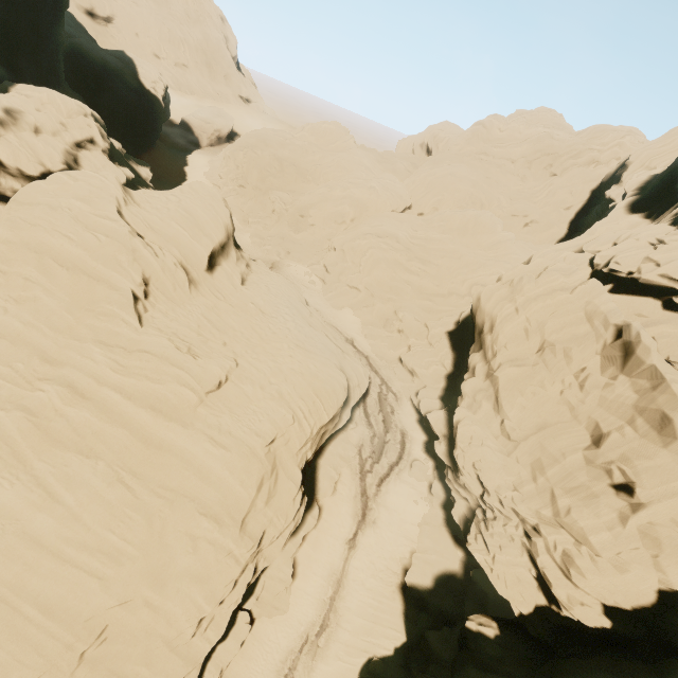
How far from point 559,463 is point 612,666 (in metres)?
7.33

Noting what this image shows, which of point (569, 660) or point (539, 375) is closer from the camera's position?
point (569, 660)

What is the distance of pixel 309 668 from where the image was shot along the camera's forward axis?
1947cm

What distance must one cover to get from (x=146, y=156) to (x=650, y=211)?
63213 millimetres

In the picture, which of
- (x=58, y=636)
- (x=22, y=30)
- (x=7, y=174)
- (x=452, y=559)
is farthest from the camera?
(x=22, y=30)

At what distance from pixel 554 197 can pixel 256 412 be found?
152 feet

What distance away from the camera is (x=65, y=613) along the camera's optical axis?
39.1ft

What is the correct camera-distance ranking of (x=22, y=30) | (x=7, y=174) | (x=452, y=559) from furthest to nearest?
(x=22, y=30) > (x=7, y=174) > (x=452, y=559)

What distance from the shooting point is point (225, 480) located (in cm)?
1497

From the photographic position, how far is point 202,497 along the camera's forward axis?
46.9ft

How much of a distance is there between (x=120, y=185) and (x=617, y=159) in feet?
173

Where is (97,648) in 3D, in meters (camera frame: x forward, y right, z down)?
(12.65, -8.99, 11.56)

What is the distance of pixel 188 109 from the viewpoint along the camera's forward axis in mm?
75625

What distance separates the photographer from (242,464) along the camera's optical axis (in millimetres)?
15516

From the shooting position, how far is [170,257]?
20.3 meters

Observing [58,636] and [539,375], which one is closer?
[58,636]

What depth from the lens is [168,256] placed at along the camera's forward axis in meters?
20.3

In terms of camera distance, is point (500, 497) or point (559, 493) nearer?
point (559, 493)

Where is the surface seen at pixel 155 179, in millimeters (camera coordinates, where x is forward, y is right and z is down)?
(52375, -28397, -24633)

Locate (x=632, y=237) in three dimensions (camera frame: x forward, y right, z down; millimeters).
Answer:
(18719, 16233, -5586)

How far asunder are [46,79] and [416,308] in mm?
51508

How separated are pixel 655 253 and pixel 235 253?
1011 inches

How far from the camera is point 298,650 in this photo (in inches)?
782
